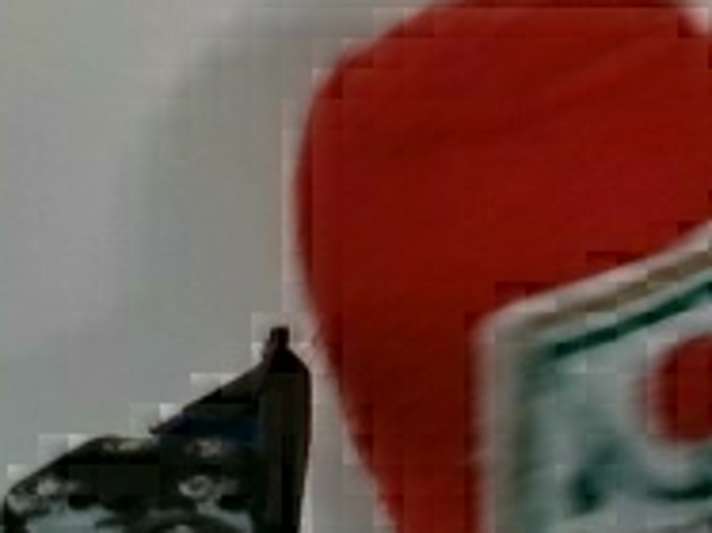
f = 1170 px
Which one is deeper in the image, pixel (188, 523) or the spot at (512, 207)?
the spot at (512, 207)

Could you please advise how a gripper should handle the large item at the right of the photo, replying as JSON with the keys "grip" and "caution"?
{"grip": "close gently around its sides", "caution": "avoid squeezing hard, as what it is made of isn't clear from this view"}

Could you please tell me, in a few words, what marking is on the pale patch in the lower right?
A red round spot and green markings

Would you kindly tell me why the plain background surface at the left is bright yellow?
The background surface at the left is actually grey, not bright yellow.

